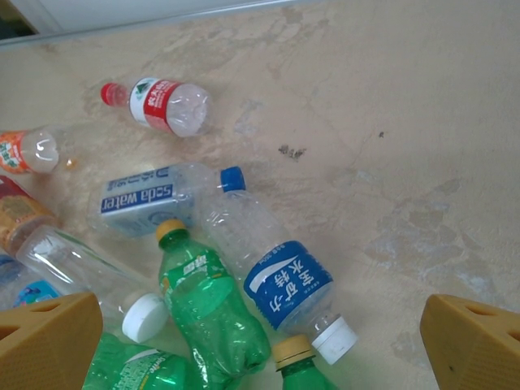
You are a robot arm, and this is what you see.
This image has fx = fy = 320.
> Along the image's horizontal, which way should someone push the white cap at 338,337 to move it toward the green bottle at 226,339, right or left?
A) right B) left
B
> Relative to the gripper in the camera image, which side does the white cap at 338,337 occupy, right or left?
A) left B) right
B
